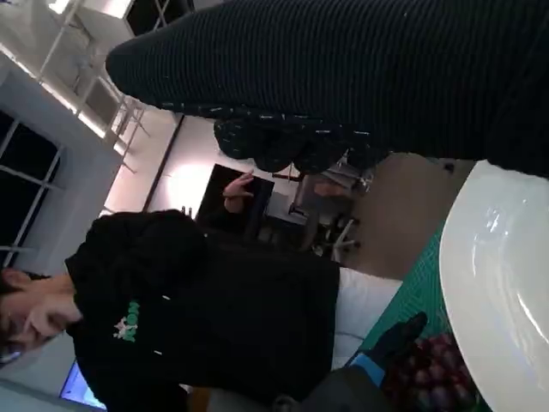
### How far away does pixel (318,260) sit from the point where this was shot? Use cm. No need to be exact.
73

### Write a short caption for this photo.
Person in a black top beside grapes and a white plate

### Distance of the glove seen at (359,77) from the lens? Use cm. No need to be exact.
7

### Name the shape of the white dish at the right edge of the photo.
Round, with a curved rim

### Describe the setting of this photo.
It is an indoor room that looks like a lab or office, with desks and chairs in the background.

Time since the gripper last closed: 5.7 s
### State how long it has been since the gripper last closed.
It has been 5.7 seconds since the gripper last closed.

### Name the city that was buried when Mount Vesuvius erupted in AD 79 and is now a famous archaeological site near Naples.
The city was Pompeii.

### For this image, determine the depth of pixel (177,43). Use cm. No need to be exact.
8

